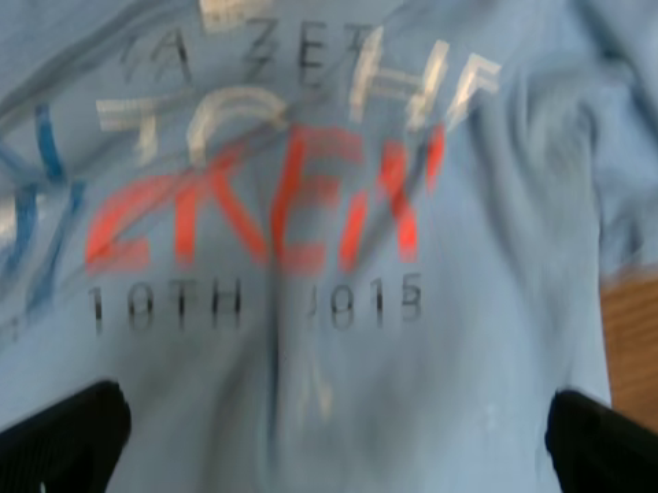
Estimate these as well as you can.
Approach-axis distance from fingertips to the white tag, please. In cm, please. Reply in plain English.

It's 12.8 centimeters.

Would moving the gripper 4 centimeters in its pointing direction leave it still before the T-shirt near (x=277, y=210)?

Yes.

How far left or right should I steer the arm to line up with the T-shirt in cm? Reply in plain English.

Roughly 2.5 centimeters to the left.

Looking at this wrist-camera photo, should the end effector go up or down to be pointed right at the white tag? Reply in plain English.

It has to go up to point at the white tag.

